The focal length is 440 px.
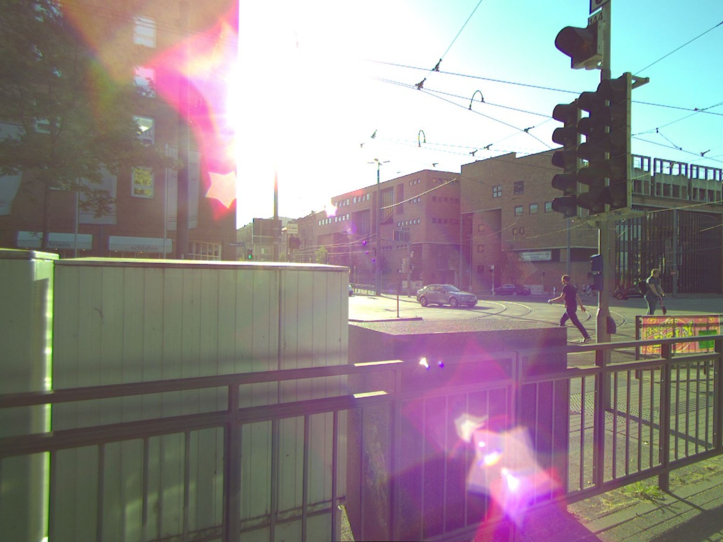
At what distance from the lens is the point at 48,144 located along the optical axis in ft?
41.7

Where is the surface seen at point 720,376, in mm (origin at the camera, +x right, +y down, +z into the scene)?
(5596, 1585, 6654)

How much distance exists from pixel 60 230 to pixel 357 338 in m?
20.4

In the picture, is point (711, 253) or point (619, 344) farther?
point (711, 253)

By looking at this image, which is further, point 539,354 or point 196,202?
point 196,202

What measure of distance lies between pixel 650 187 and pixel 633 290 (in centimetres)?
6283

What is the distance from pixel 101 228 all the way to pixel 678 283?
236ft

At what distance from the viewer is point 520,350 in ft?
31.4

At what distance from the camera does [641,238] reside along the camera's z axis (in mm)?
62911

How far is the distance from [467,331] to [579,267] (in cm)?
5518

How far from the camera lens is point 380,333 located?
12.8m

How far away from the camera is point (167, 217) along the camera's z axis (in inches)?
873

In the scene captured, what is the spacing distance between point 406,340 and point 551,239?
5819cm

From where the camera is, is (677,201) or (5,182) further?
(677,201)

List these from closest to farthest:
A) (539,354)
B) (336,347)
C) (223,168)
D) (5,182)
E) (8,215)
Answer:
(539,354) → (336,347) → (5,182) → (8,215) → (223,168)

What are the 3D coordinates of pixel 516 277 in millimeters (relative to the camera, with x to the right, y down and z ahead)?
(23861, 1002, 67113)

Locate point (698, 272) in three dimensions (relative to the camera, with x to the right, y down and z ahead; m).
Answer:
(51.20, 0.20, 65.12)

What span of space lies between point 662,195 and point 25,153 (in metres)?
80.1

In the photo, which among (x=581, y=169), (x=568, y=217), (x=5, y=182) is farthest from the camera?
(x=5, y=182)

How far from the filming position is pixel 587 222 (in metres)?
5.19

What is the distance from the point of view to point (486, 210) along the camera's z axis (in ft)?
238

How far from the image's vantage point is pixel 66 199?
956 inches

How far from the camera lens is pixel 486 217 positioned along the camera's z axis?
72628mm
